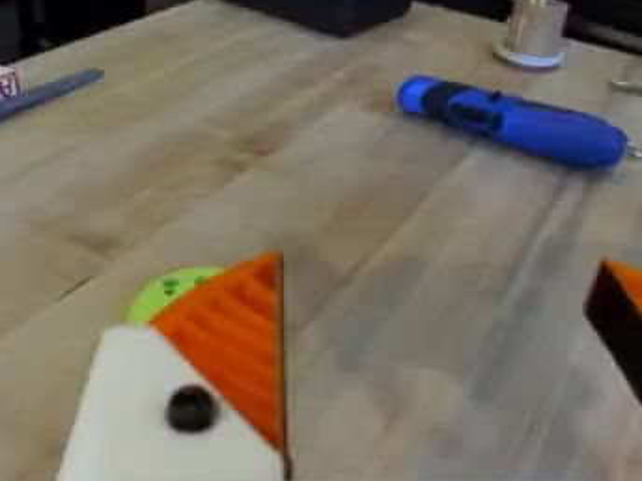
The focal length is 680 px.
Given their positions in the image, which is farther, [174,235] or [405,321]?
[174,235]

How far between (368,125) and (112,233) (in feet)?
0.92

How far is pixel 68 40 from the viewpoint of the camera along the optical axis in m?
2.81

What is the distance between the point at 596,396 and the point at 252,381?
307 mm

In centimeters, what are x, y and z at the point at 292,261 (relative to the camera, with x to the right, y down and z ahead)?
(-2.0, 1.5, 46.5)

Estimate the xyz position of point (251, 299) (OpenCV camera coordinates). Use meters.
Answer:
(-0.017, 0.015, 0.167)

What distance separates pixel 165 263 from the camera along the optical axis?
448mm

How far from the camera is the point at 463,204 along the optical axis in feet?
1.80

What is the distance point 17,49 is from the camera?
284.7cm

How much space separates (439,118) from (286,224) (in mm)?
230

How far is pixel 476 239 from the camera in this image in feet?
1.67

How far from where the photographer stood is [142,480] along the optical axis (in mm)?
116

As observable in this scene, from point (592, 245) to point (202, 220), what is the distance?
0.953 feet

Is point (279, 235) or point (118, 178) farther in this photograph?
point (118, 178)

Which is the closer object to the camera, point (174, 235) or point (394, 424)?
point (394, 424)

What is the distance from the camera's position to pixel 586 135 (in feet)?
1.93

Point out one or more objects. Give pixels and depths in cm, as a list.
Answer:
- pad ribs (239, 345): 15.5 cm

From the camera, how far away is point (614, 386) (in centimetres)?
40.2
